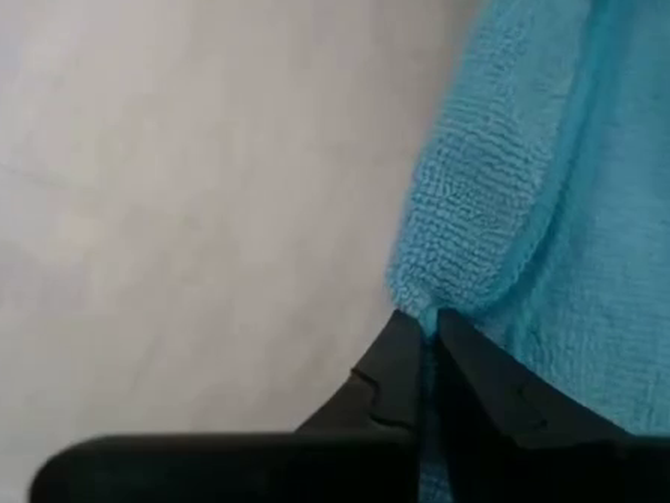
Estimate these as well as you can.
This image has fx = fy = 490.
Operator: Which is the more distant of the spot at pixel (475, 285) and the spot at pixel (285, 285)?
Robot: spot at pixel (285, 285)
Operator: What's the range from the camera to the spot at pixel (557, 121)? (in meters) Just the number.
Robot: 0.110
Operator: What's the distance from my viewpoint to the spot at pixel (249, 395)? (in meters) Just the number.
Robot: 0.119
